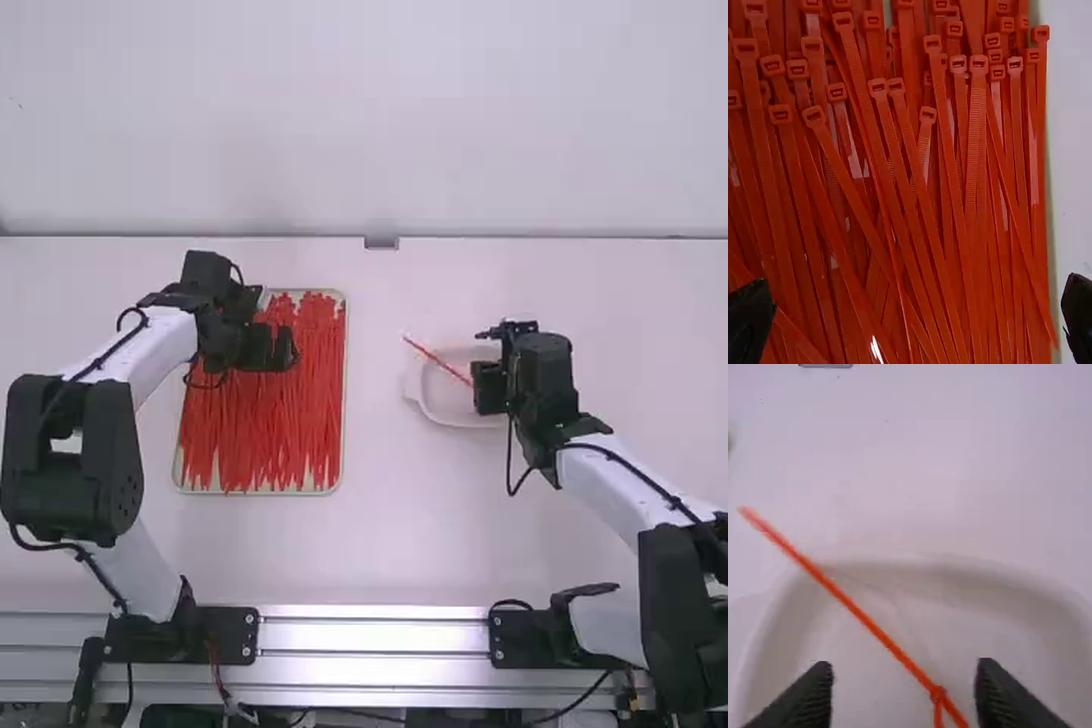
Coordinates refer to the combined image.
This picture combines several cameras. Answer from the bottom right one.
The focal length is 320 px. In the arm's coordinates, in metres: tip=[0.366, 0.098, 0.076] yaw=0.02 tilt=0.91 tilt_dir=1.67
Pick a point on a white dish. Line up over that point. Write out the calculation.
White dish: at (1085, 605)
Where the gripper would land: (926, 696)
Error right in the picture ≈ 0.105 m
Error up in the picture ≈ 0.053 m
Picture right, in the arm's axes = (cos(yaw), sin(yaw)) = (cos(0.02), sin(0.02)) = (1.000, 0.020)
Picture up, in the arm's axes = (-sin(yaw), cos(yaw)) = (-0.020, 1.000)
Move = error right × picture right + error up × picture up = 0.105 × (1.000, 0.020) + 0.053 × (-0.020, 1.000) = (0.104, 0.055) m
Goal = tip + move = (0.366, 0.098) + (0.104, 0.055) = (0.470, 0.153) m
Distance to move = √(0.104² + 0.055²) = 0.118 m
Lined up before moving (within 0.02 m)? 0.118 ≥ 0.02, so no
